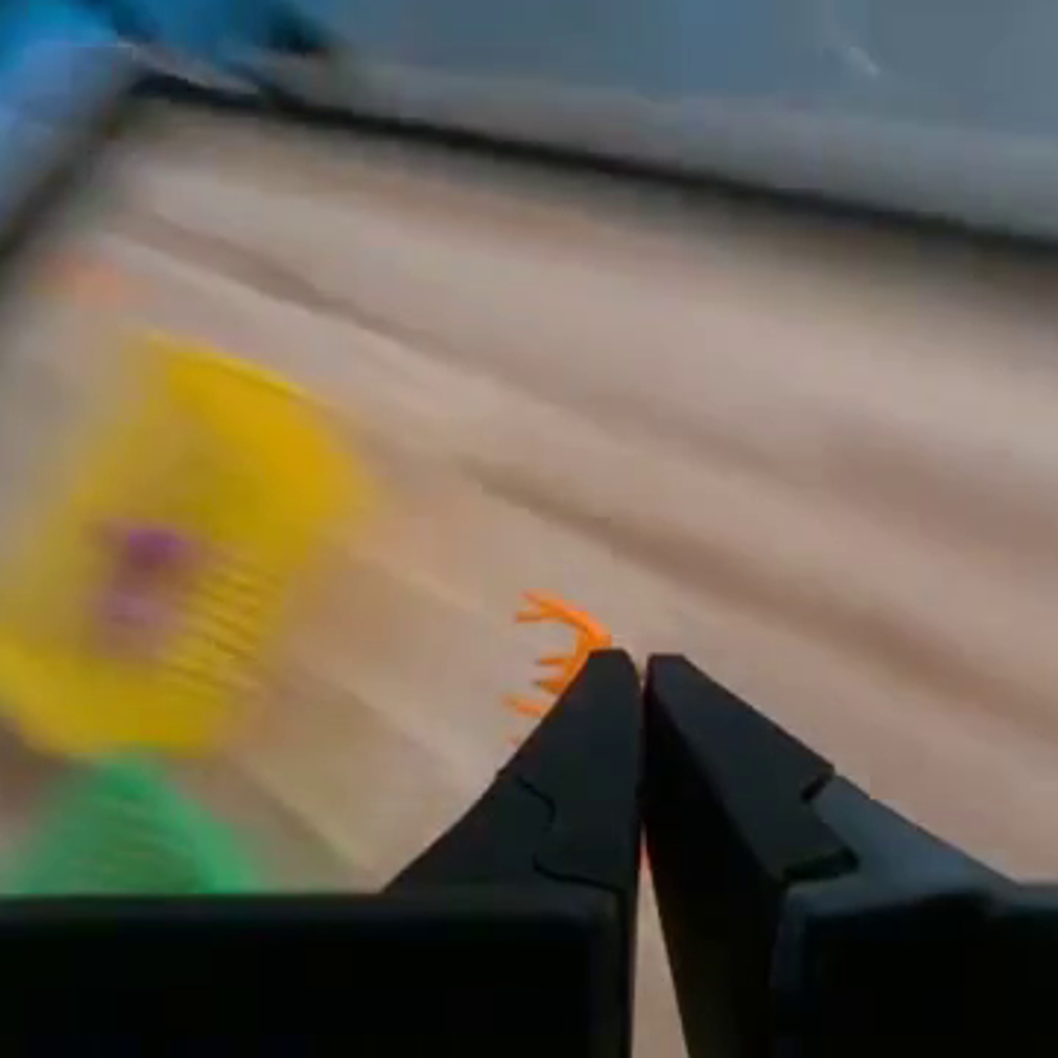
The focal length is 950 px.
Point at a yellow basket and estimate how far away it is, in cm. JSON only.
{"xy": [218, 465], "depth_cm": 40.4}
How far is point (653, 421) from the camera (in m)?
0.34
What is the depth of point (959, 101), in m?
0.35
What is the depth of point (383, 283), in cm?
43.6
